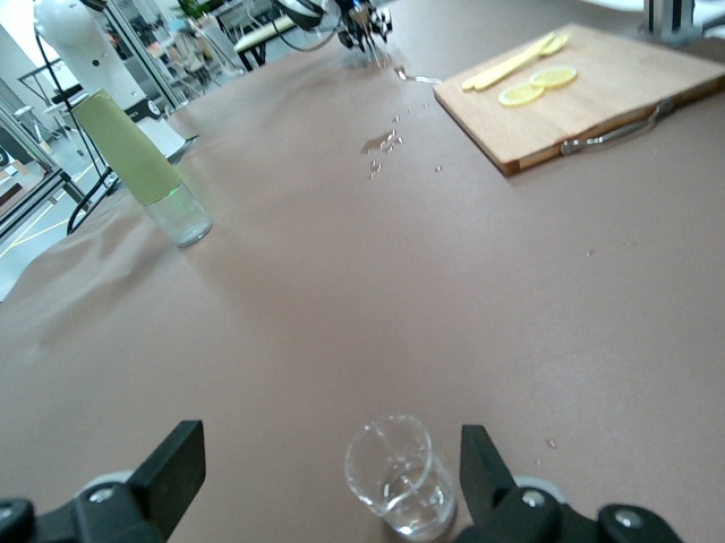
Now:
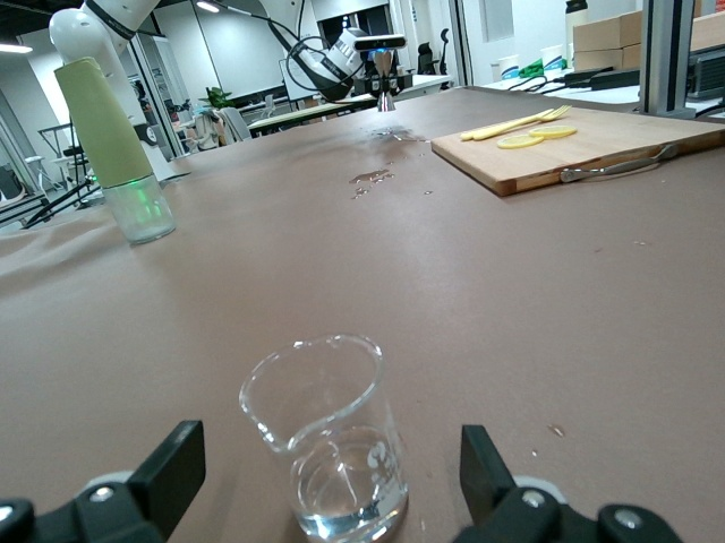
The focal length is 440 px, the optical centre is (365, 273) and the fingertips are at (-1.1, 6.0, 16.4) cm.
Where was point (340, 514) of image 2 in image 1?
[416, 520]
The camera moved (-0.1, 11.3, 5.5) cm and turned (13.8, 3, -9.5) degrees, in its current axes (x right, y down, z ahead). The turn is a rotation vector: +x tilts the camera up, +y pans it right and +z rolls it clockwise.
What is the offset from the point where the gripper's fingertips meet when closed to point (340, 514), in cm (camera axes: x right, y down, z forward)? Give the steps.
Same point in image 1: (416, 520)
Lens distortion: small
With the camera's turn undone = (416, 520) rotated by (-13.8, -3, 9.5) degrees = (341, 688)
Disparity in y = 688 - 514 = 174 px
Pixels from centre = 688 - 273 = 415 px
Depth = (focal length * move down - pixels from centre * move ahead) / disparity = (440 * 11.3 - 415 * 5.5) / 174 = (4972 - 2282.5) / 174 = 2689.5 / 174 = 15.5 cm
Right of the camera = (x - centre x) * depth / focal length = (340 - 365) * 15.5 / 440 = -0.9 cm
Down from the camera = (y - centre y) * depth / focal length = (514 - 273) * 15.5 / 440 = 8.5 cm
From the fingertips = (right, down, depth) - fingertips = (-0.9, 8.5, 15.5) - (-1.1, 6.0, 16.4) = (0.2, 2.5, -0.9) cm
Would the fingertips close on that exact spot? no
